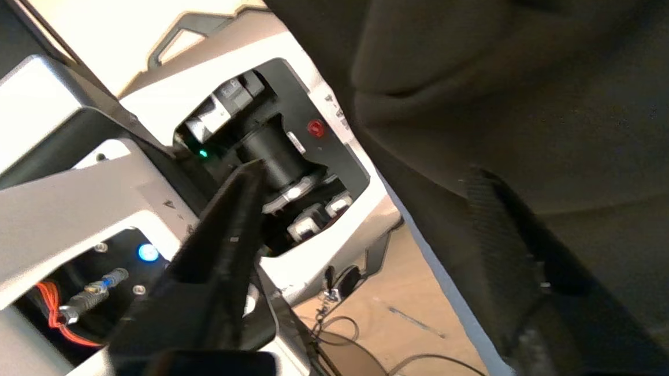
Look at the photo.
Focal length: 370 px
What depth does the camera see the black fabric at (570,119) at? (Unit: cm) roughly 15.9 centimeters
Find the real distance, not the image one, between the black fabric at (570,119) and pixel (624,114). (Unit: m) roughly 0.019 meters
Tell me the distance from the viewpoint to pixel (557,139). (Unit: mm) roughly 162 millimeters
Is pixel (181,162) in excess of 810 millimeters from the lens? no
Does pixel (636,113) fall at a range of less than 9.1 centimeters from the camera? no
